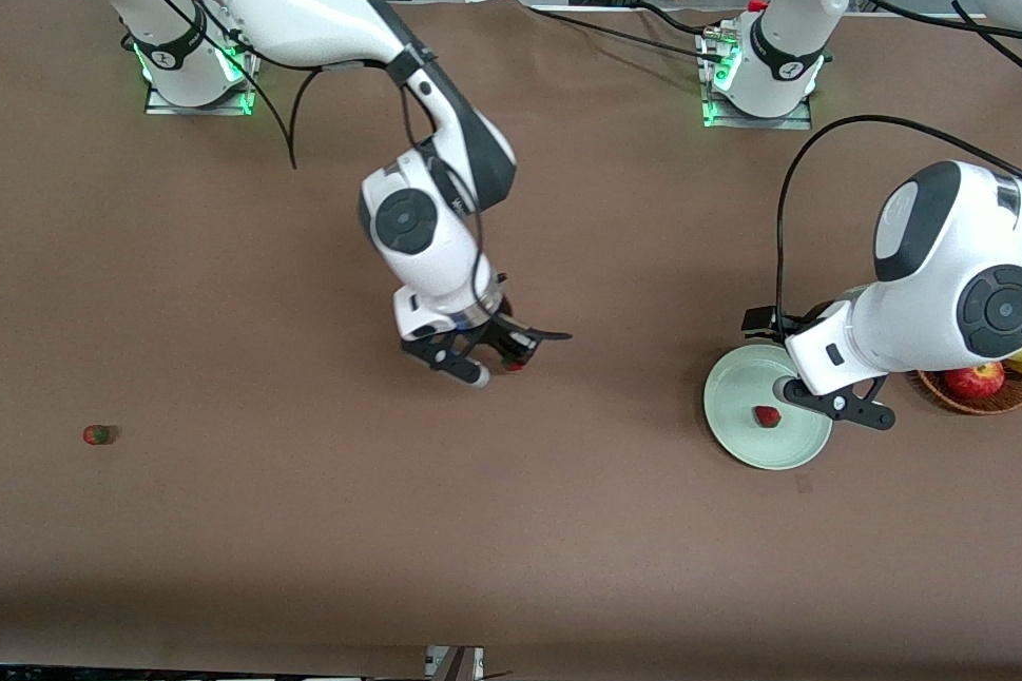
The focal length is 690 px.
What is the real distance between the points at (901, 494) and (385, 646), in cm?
79.6
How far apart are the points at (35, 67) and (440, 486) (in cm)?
109.4
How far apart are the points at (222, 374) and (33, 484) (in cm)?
31.7
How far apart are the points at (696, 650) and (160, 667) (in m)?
0.750
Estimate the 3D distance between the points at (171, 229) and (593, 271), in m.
0.723
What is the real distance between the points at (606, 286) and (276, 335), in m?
0.549
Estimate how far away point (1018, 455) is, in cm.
105.6
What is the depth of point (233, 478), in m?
1.044
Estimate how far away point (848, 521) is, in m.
1.026
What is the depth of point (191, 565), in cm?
100.2
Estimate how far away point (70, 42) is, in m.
1.306
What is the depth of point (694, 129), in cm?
124.1
